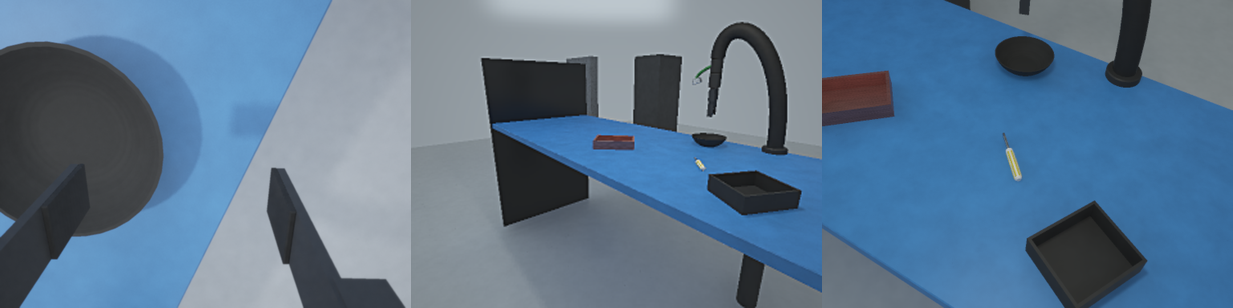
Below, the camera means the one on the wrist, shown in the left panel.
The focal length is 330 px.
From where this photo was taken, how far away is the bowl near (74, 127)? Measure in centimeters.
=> 26.3 cm
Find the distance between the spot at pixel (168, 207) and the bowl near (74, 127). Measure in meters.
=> 0.105 m
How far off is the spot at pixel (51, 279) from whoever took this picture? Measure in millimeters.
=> 326 mm
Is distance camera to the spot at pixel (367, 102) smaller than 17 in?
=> nope
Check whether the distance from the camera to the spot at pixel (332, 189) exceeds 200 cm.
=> nope
